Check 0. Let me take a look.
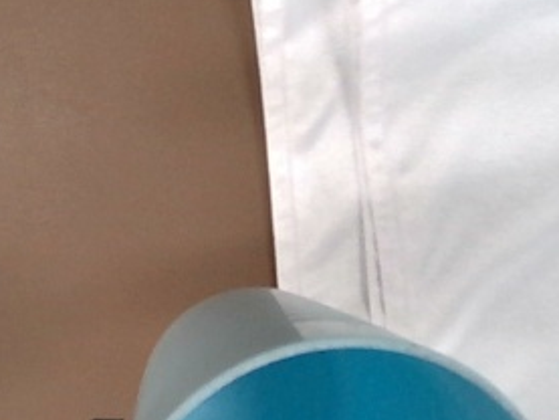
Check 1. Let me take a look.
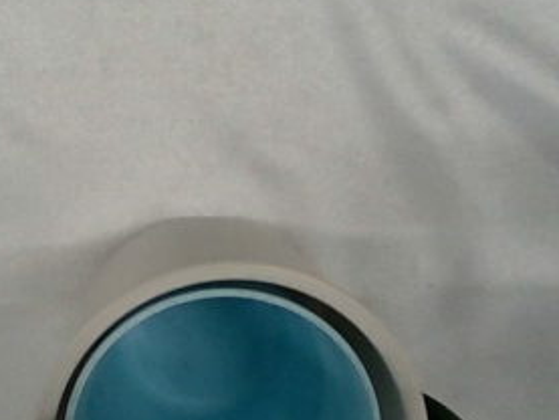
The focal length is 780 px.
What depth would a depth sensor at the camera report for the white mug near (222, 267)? 18.9 cm
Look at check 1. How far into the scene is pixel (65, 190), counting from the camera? 25.3 cm
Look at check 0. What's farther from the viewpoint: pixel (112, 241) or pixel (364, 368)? pixel (112, 241)
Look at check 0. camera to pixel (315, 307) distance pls 25.9 cm
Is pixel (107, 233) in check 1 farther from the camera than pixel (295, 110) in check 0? no
